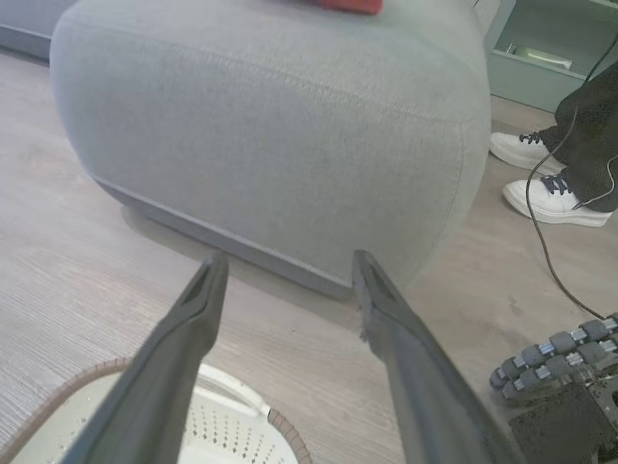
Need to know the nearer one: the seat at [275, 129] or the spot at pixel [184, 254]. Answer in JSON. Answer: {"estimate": "seat at [275, 129]"}
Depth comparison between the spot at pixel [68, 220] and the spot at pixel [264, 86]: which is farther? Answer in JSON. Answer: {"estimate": "spot at pixel [68, 220]"}
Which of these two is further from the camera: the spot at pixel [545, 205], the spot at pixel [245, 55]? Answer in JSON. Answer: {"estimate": "spot at pixel [545, 205]"}
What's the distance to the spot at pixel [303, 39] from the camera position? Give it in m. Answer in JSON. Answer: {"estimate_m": 0.304}
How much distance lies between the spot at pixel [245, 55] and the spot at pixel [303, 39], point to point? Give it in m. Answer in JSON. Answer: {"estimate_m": 0.060}
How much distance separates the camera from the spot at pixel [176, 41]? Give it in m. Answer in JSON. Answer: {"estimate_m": 0.309}
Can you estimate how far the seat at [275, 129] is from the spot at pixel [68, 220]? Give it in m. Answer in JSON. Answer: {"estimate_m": 0.480}
